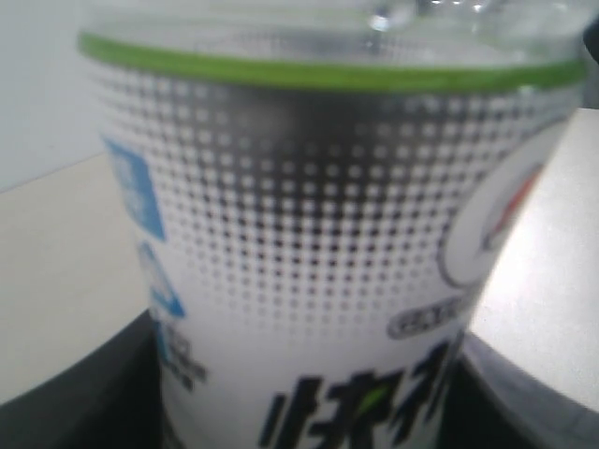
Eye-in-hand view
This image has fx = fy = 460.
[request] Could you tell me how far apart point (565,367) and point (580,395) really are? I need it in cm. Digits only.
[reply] 1.5
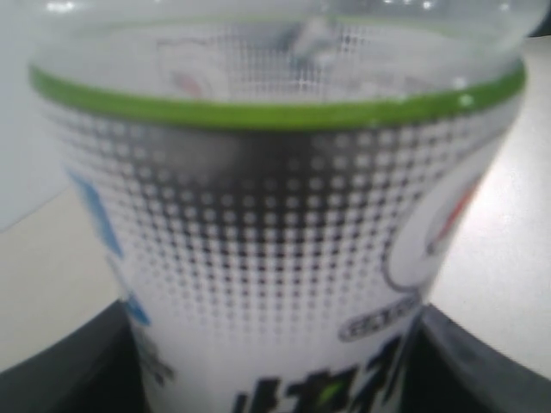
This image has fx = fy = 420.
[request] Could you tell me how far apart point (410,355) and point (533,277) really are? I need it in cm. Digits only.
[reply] 14.2
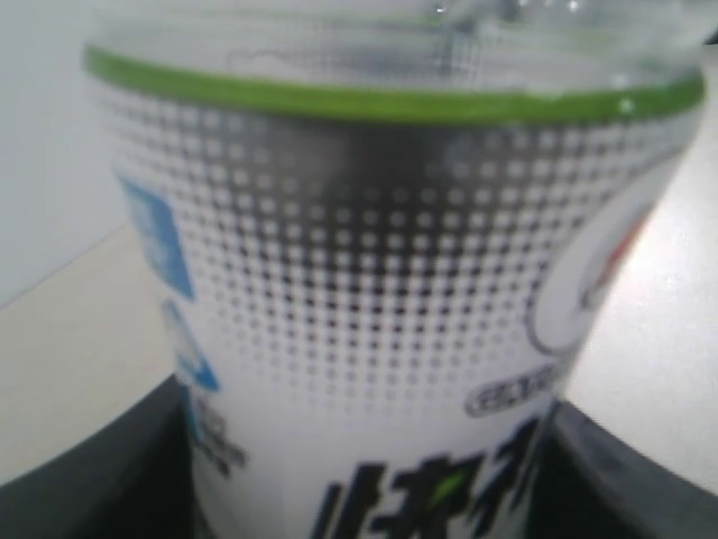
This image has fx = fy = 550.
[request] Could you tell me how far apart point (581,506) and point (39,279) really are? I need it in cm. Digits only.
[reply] 40.7
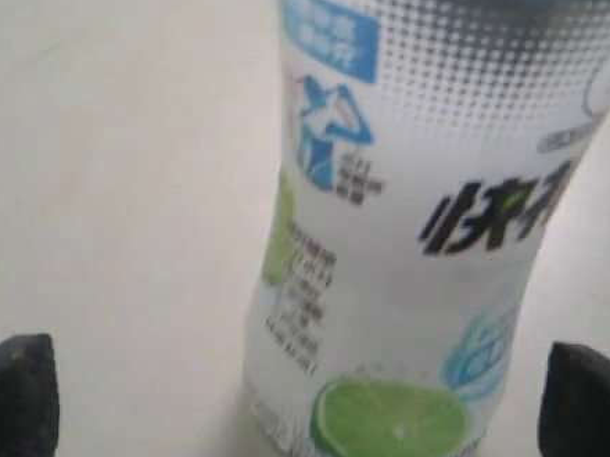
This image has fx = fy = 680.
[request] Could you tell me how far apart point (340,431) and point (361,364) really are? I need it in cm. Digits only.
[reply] 2.2
